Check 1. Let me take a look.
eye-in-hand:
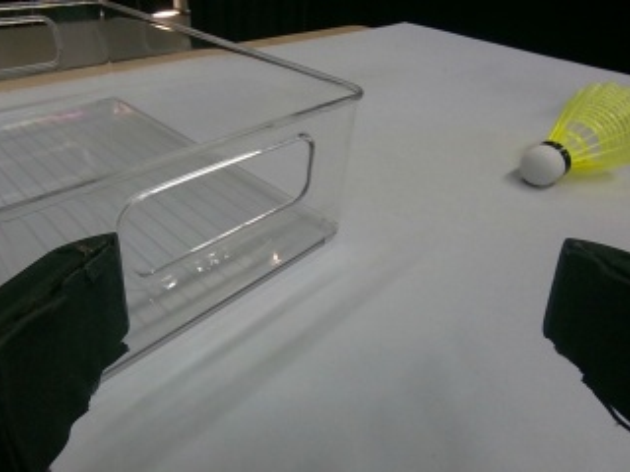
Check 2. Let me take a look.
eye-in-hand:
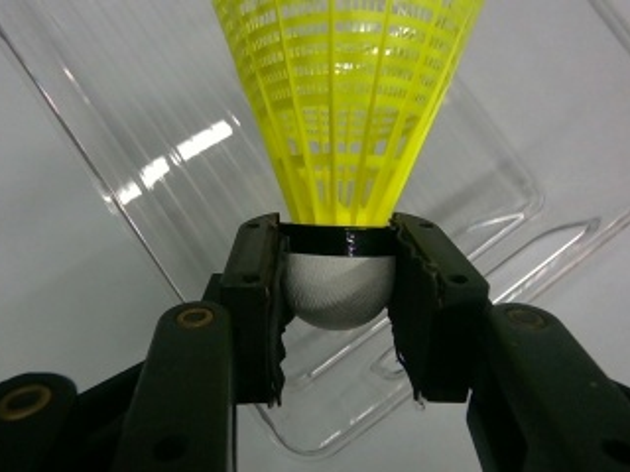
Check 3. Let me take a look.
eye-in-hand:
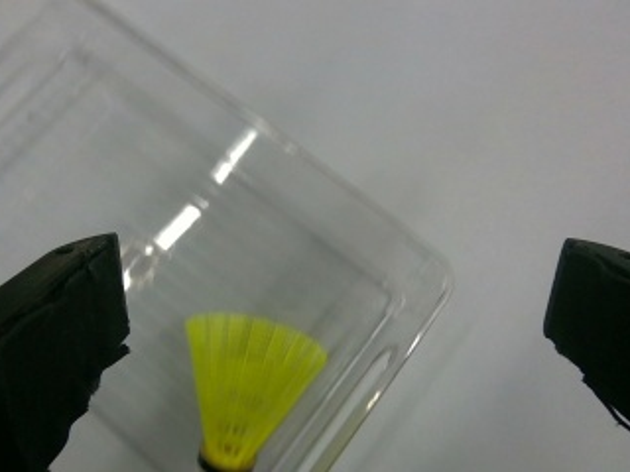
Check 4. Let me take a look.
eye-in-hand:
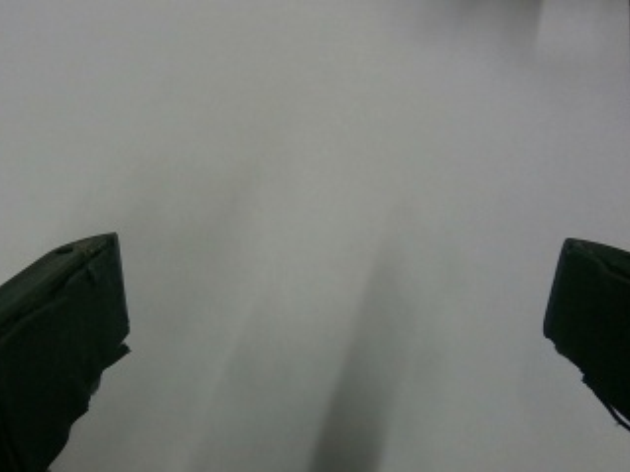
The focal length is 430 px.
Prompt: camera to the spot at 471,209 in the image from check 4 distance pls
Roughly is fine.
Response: Measured from the camera, the spot at 471,209 in the image from check 4 is 18cm away.

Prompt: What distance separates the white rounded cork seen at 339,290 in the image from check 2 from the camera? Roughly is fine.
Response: The camera sees the white rounded cork seen at 339,290 in the image from check 2 at a depth of 9cm.

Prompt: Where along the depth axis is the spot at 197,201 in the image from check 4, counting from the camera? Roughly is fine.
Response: The estimated depth of the spot at 197,201 in the image from check 4 from the camera is 16cm.

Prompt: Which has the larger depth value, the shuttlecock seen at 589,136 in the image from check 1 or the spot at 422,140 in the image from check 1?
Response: Of the shuttlecock seen at 589,136 in the image from check 1 and the spot at 422,140 in the image from check 1, the more distant from the viewpoint is the spot at 422,140 in the image from check 1.

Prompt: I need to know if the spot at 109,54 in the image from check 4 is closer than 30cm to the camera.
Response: yes

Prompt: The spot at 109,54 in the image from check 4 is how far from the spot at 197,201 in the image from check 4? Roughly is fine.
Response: distance from the spot at 197,201 in the image from check 4 to the spot at 109,54 in the image from check 4 is roughly 9cm

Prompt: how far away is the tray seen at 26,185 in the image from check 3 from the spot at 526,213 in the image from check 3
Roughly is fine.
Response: The Euclidean distance from the spot at 526,213 in the image from check 3 to the tray seen at 26,185 in the image from check 3 measures 29cm.

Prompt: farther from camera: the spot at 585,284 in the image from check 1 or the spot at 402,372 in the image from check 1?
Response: Comparing the spot at 402,372 in the image from check 1 and the spot at 585,284 in the image from check 1, the more distant object is the spot at 402,372 in the image from check 1.

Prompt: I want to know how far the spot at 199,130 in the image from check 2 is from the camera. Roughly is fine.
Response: Relative to the camera, the spot at 199,130 in the image from check 2 sits at a depth of 19cm.

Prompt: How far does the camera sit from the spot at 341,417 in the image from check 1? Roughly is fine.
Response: The spot at 341,417 in the image from check 1 is at a depth of 15cm.

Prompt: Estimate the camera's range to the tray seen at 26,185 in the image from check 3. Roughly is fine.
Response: The tray seen at 26,185 in the image from check 3 is at a depth of 24cm.

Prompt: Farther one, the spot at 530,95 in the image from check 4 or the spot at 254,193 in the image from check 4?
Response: Seen from the camera, of the spot at 530,95 in the image from check 4 and the spot at 254,193 in the image from check 4 the further one is the spot at 530,95 in the image from check 4.

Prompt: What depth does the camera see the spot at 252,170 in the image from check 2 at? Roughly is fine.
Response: The depth at the spot at 252,170 in the image from check 2 is 20cm.

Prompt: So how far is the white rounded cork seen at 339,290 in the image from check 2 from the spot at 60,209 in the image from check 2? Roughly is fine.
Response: The actual distance between the white rounded cork seen at 339,290 in the image from check 2 and the spot at 60,209 in the image from check 2 is close to 15cm.

